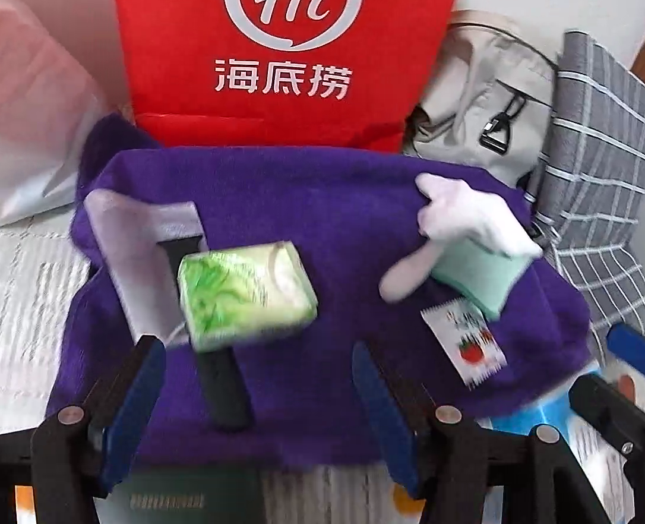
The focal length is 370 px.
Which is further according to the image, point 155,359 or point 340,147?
point 340,147

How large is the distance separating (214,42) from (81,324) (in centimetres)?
19.1

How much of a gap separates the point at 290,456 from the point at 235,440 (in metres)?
0.029

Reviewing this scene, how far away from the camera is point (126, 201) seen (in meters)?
0.211

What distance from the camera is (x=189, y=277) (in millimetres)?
201

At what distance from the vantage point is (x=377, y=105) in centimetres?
26.4

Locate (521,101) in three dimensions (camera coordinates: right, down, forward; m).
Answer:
(0.191, -0.143, 0.279)

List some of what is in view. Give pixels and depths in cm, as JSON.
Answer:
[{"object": "green tissue pack", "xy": [247, 294], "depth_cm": 20.8}, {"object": "black strap", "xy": [223, 389], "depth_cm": 19.7}, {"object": "purple towel", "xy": [324, 217], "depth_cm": 28.5}]

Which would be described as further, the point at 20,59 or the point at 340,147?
the point at 340,147

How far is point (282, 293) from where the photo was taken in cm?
21.4

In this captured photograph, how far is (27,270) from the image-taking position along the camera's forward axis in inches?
7.85

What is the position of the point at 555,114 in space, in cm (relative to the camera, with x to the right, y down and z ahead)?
(21.5, -12.5, 25.8)

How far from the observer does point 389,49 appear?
8.79 inches

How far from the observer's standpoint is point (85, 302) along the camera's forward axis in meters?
0.167

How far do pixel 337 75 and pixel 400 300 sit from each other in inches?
6.54

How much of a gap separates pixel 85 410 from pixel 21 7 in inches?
9.87

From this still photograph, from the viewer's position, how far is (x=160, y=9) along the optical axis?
0.553ft

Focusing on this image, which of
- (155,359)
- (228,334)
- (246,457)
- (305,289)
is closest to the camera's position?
(155,359)
